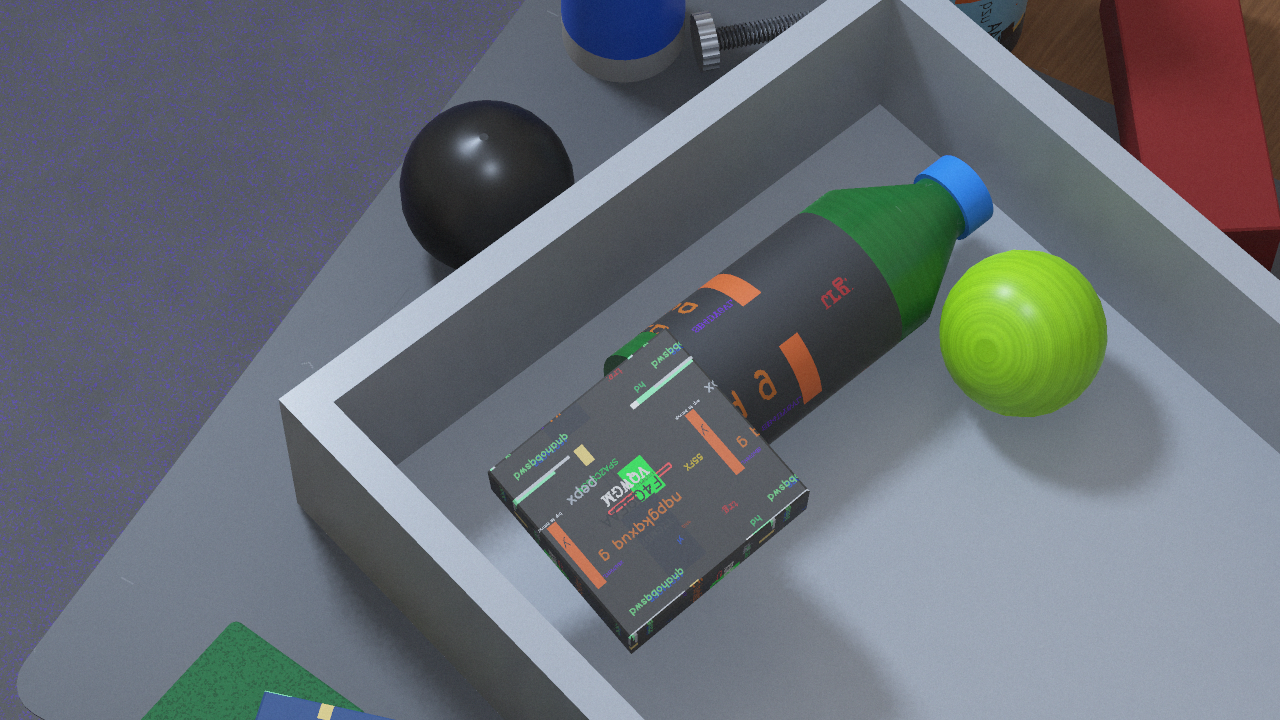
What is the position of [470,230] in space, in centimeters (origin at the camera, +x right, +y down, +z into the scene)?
(-6.3, -4.8, 123.1)

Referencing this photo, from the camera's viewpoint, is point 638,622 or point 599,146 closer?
point 638,622

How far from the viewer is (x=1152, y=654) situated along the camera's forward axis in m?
1.19

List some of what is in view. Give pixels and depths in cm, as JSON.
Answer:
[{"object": "bolt", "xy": [732, 36], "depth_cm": 131.9}, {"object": "box", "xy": [648, 489], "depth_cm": 113.7}]

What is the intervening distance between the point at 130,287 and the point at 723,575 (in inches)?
48.97

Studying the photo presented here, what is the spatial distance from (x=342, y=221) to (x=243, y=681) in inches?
48.01

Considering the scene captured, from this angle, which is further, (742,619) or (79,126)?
(79,126)

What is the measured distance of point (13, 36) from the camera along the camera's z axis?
8.016ft

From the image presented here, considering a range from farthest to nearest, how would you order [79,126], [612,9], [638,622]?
[79,126] → [612,9] → [638,622]

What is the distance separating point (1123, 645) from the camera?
3.908 ft

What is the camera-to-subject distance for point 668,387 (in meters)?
1.15

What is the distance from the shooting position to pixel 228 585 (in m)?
1.21

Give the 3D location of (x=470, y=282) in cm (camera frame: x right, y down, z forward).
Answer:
(-6.1, -2.8, 118.7)

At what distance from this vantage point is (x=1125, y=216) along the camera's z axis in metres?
1.22

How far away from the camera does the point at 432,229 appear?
1237mm

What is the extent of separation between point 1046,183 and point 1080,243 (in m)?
0.03

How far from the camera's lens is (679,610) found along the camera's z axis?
1.15 metres

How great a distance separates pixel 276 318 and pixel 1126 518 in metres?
1.18
